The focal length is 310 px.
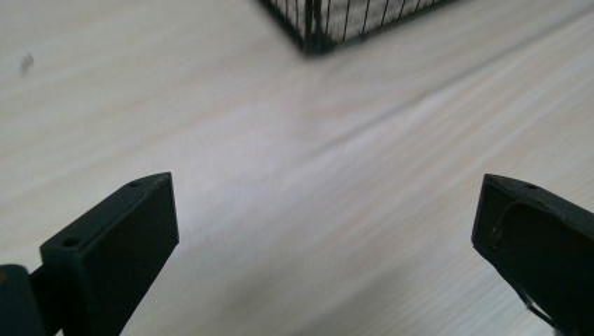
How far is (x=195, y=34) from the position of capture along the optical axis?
0.637 ft

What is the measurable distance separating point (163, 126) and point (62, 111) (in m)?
0.060

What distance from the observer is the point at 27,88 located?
0.176 metres

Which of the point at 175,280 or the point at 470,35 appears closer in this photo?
the point at 175,280

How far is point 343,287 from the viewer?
0.410 feet

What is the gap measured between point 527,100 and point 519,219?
13.4 centimetres

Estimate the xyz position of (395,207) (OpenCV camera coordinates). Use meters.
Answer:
(0.045, 0.018, 0.140)

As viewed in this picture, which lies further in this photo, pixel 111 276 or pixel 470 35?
pixel 470 35

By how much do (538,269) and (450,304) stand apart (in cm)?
6.7

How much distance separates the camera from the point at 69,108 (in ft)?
0.552

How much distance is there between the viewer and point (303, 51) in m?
0.185

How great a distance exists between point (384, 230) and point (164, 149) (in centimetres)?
11.5

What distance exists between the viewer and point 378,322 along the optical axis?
119 millimetres

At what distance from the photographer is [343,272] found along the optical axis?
128mm

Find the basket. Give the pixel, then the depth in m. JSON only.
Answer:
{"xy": [329, 27], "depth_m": 0.190}

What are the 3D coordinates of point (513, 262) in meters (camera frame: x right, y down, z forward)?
(0.049, 0.021, 0.069)

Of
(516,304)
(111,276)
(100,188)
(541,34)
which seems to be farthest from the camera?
(541,34)

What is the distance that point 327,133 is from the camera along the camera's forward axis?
158 millimetres
